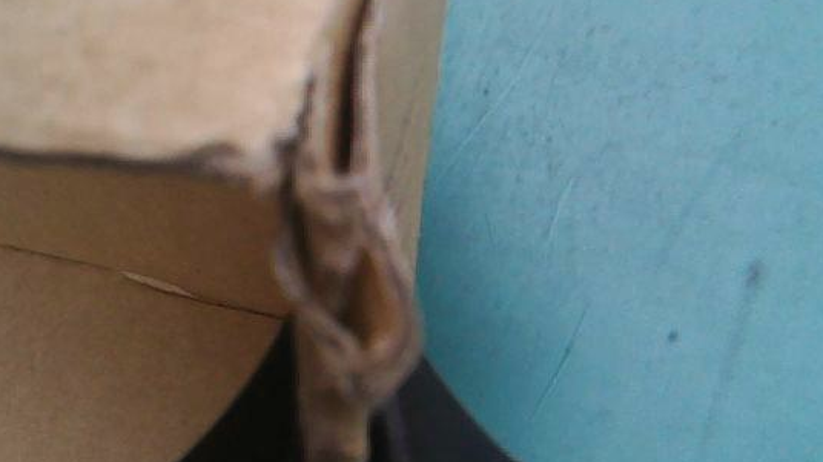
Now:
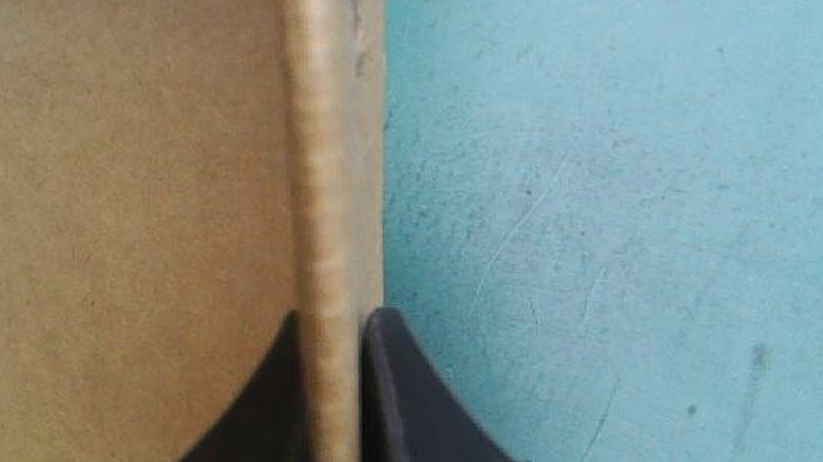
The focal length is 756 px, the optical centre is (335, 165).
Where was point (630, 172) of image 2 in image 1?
[608, 65]
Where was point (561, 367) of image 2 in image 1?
[523, 292]
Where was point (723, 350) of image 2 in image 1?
[711, 269]
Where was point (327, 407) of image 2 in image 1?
moved
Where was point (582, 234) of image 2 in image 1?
[551, 139]
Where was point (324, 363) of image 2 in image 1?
moved
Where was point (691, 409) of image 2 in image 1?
[672, 335]
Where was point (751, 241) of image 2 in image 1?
[748, 142]
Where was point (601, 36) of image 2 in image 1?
out of view
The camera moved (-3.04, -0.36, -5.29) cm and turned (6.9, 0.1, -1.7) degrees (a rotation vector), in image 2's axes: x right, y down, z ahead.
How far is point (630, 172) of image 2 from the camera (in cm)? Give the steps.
Match in image 1: (608, 65)
Lens distortion: small
Without the rotation = (608, 65) rotated by (-6.9, -0.1, 1.7) degrees = (606, 165)
Shift in x = 606 - 630 = -24 px
Pixels from centre = 606 - 335 = 271 px
Depth = (focal length * move right - pixels from centre * move ahead) / shift = (756 * (-3.04) - 271 * (-5.29)) / (-24) = (-2298.24 - (-1433.59)) / (-24) = -864.65 / (-24) = 36.0 cm
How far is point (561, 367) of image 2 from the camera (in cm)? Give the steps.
Match in image 1: (523, 292)
Lens distortion: small
Without the rotation = (523, 292) rotated by (-6.9, -0.1, 1.7) degrees = (522, 394)
Shift in x = 522 - 561 = -39 px
Pixels from centre = 522 - 335 = 187 px
Depth = (focal length * move right - pixels from centre * move ahead) / shift = (756 * (-3.04) - 187 * (-5.29)) / (-39) = (-2298.24 - (-989.23)) / (-39) = -1309.01 / (-39) = 33.6 cm
